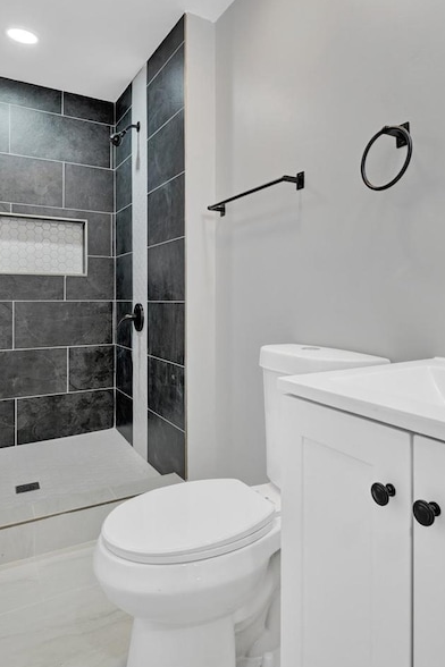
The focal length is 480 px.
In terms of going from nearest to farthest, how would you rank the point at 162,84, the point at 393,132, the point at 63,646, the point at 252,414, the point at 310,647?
1. the point at 310,647
2. the point at 393,132
3. the point at 63,646
4. the point at 252,414
5. the point at 162,84

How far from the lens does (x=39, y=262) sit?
3.15 m

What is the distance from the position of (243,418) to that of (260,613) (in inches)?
31.4

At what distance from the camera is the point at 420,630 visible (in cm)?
62

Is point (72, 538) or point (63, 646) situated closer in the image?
point (63, 646)

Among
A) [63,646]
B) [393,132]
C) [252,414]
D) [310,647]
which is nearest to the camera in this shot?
[310,647]

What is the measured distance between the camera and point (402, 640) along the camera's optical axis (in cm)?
66

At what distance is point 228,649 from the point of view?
1239 millimetres

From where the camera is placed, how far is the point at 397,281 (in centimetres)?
125

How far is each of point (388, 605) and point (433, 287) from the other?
2.45ft

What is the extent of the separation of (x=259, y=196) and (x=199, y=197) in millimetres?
429

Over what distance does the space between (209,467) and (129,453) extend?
2.89 feet

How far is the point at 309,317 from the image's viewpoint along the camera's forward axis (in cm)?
161

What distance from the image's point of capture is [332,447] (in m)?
0.77

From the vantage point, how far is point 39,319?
316 centimetres

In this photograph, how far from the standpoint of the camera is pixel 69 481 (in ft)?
8.50

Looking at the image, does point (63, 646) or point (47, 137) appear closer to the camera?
point (63, 646)

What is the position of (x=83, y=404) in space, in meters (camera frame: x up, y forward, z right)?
(-0.45, 3.29, -0.90)

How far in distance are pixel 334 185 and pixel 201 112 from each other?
39.4 inches

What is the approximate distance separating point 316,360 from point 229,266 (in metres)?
0.93

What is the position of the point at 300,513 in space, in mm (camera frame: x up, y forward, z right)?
(-317, 860, 142)

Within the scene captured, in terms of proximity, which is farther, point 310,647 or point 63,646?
point 63,646

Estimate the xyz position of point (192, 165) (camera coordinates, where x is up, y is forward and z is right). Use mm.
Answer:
(785, 2181, -132)
